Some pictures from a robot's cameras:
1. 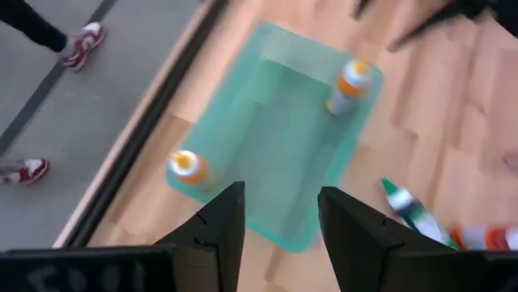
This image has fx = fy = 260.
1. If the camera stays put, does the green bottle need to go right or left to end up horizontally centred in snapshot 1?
left
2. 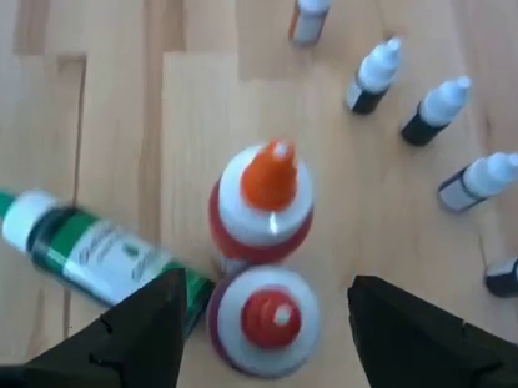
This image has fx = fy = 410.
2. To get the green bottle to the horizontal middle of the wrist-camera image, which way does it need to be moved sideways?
right
